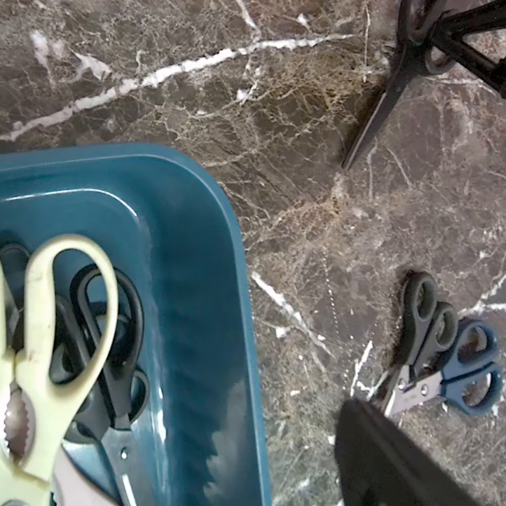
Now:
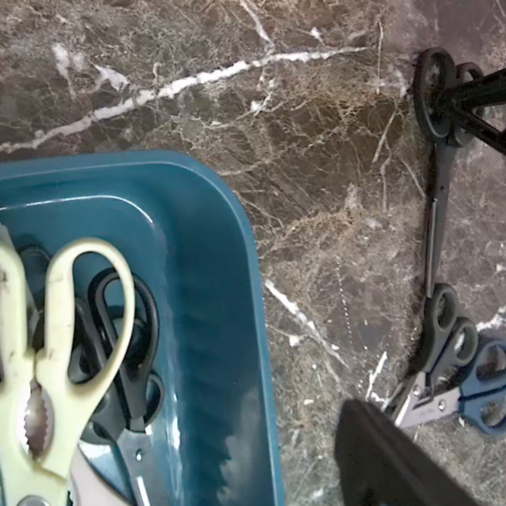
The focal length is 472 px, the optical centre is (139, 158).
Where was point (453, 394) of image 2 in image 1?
[435, 378]
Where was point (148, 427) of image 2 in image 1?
[134, 424]
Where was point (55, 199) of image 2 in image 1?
[34, 193]
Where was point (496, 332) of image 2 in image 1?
[478, 317]
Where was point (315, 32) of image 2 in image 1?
[301, 19]
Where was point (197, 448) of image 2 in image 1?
[183, 444]
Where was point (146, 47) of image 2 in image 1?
[129, 34]
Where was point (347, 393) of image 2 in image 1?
[334, 383]
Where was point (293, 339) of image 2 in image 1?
[280, 331]
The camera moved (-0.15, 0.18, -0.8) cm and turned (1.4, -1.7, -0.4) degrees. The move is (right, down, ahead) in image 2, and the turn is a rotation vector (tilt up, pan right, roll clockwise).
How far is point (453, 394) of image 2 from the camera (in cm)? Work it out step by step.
In image 1: (435, 378)
Lens distortion: small, but non-square pixels can throw off triangulation
Estimated depth: about 35.2 cm
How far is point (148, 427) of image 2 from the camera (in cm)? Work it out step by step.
In image 1: (134, 424)
Lens distortion: small, but non-square pixels can throw off triangulation
Estimated depth: about 25.0 cm
